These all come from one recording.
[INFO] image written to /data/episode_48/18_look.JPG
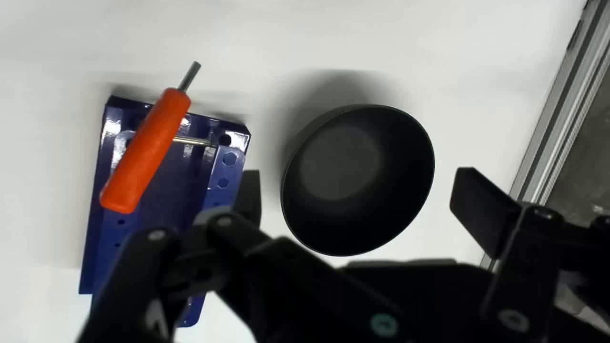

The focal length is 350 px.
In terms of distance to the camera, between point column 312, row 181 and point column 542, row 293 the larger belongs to point column 312, row 181.
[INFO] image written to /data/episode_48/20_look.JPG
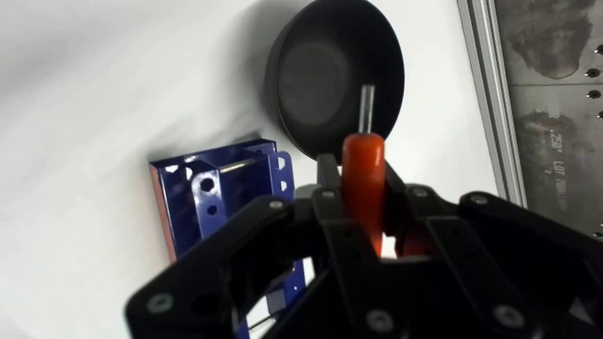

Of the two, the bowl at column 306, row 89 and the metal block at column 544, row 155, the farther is the metal block.
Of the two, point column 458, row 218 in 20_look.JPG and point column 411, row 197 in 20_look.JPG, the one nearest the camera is point column 458, row 218 in 20_look.JPG.
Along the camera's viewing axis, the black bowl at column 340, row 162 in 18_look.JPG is 0.352 metres out.
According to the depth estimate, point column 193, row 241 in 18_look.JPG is 0.109 metres from the camera.
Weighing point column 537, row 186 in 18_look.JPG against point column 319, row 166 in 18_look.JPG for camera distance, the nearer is point column 319, row 166 in 18_look.JPG.
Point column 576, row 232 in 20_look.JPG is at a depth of 0.108 metres.
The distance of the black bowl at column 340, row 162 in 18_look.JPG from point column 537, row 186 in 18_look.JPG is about 0.250 metres.
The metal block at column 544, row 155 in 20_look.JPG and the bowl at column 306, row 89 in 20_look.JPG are 0.494 metres apart.
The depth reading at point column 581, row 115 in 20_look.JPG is 0.531 metres.
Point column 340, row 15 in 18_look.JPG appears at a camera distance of 0.297 metres.
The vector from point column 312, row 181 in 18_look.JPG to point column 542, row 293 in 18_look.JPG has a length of 0.277 metres.
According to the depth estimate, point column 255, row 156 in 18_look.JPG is 0.323 metres from the camera.
